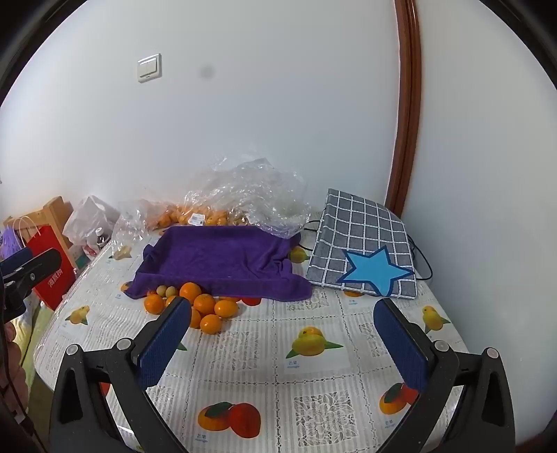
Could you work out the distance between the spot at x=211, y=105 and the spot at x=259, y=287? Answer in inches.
20.9
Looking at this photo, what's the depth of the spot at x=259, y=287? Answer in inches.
15.3
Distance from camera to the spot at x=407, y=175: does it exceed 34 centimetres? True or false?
true
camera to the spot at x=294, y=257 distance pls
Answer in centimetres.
51.1
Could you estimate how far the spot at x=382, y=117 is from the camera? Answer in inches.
21.6
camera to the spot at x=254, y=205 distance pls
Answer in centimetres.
59.2
